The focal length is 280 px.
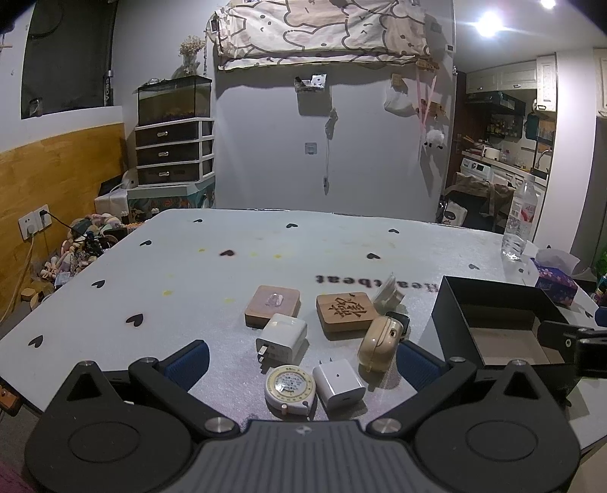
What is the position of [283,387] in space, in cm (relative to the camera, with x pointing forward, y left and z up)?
(26.5, 1.9, -10.9)

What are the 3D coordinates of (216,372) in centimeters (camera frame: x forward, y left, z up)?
(29.5, 9.7, -10.7)

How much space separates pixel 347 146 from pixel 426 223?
646mm

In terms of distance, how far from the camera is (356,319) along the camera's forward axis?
1.170 feet

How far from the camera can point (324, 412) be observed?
0.257 meters

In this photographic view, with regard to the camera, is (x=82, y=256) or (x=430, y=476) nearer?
(x=430, y=476)

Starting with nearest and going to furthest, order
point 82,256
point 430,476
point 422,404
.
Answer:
point 430,476
point 422,404
point 82,256

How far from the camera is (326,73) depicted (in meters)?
1.016

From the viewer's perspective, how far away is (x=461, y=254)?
586 millimetres

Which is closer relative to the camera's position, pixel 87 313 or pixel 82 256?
pixel 87 313

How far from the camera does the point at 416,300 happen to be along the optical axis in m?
0.429

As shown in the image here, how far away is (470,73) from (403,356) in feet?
12.431

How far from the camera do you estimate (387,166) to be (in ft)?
3.992

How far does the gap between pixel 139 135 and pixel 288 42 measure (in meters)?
0.769

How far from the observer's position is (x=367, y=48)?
0.901 metres

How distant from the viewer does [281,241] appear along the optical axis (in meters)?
0.600

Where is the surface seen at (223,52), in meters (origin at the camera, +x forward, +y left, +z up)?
(0.933, 0.356, 0.999)

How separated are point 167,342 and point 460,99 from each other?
3742mm

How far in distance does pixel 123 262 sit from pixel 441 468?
0.608 metres

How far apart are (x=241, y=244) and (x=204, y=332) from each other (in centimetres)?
27.1

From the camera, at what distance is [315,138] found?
1185mm

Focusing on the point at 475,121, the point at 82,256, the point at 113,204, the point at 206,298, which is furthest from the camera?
the point at 475,121

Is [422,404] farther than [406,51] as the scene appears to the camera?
No
